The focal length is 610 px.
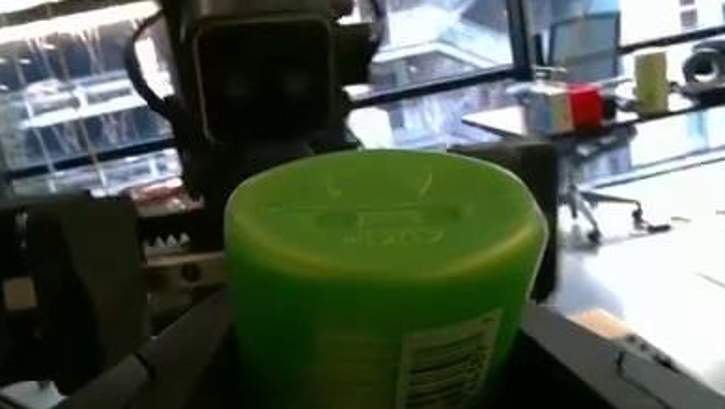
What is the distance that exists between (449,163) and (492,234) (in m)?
0.02

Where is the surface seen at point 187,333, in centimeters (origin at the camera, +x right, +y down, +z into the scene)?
(-2.3, 1.7, 7.8)

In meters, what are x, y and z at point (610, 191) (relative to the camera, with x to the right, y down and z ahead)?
(1.527, -0.082, 3.881)

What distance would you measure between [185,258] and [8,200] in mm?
56

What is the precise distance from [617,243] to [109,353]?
3585 mm

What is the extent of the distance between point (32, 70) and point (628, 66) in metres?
3.52

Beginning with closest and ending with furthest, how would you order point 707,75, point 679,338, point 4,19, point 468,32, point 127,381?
point 127,381 < point 679,338 < point 707,75 < point 4,19 < point 468,32

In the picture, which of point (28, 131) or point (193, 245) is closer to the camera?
point (193, 245)

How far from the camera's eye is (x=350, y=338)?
6.8cm

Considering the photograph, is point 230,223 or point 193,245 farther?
point 193,245

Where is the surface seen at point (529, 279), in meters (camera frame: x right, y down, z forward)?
(0.020, 0.009, 0.074)

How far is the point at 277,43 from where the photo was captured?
0.19 m

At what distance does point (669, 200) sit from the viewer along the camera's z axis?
12.555ft

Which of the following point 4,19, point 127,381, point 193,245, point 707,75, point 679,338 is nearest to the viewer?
point 127,381

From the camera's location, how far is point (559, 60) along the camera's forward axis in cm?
369.3

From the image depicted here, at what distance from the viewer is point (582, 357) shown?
75 mm

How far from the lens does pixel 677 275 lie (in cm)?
296.8

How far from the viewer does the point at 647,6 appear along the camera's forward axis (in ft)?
12.46

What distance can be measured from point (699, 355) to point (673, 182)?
6.567 feet

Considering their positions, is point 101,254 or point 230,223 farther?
point 101,254

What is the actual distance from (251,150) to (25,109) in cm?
350.0

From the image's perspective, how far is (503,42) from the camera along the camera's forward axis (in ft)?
12.15

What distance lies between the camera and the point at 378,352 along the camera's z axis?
0.226 feet
